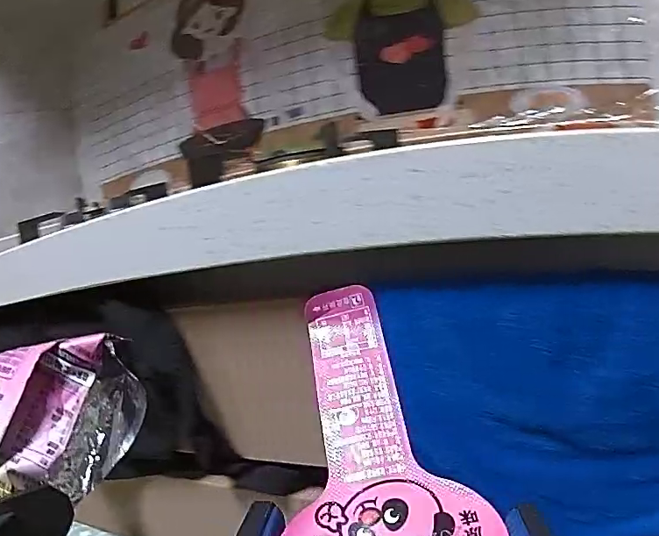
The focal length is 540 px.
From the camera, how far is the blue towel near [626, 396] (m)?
It's about 0.257 metres away.
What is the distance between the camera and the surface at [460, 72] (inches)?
32.0 inches, roughly.
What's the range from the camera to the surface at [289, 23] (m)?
0.929 metres.
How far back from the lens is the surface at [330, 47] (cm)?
Depth: 90.3 centimetres.
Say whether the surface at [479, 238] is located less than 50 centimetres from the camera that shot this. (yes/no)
yes
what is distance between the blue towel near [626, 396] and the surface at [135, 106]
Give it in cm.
They're about 114.2 centimetres apart.
